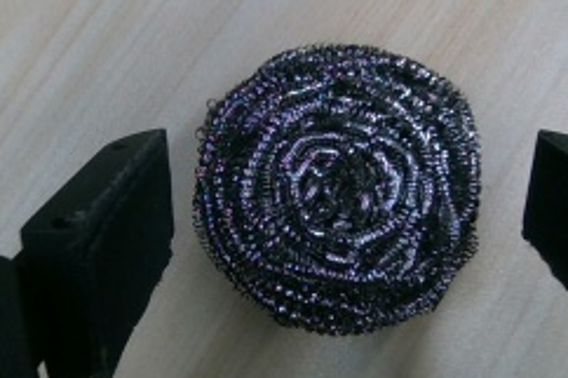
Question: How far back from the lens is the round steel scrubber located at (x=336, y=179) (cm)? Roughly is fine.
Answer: Around 9 centimetres.

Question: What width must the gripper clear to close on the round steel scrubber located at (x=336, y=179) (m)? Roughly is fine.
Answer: The round steel scrubber located at (x=336, y=179): about 0.05 metres.

